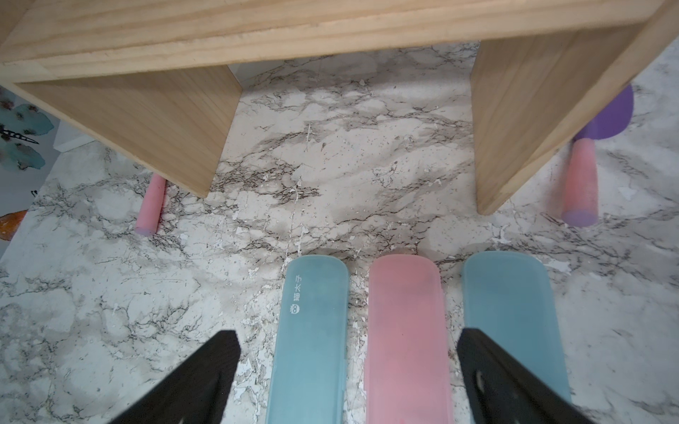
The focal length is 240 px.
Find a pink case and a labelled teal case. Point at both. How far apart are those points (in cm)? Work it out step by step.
Pink case: pixel (403, 329), depth: about 23.9 cm
Labelled teal case: pixel (312, 329), depth: about 25.2 cm
Gap in the image plane: about 9.4 cm
Depth gap = 25.2 - 23.9 = 1.3 cm
Distance = sqrt(gap in the image plane^2 + depth gap^2) = sqrt(9.4^2 + 1.3^2) = 9.5 cm
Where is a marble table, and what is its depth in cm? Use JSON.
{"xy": [330, 165], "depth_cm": 33.5}
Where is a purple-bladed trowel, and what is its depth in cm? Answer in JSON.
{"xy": [584, 176], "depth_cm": 23.9}
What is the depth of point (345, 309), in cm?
25.6
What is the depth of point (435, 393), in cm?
22.2
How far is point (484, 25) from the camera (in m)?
0.098
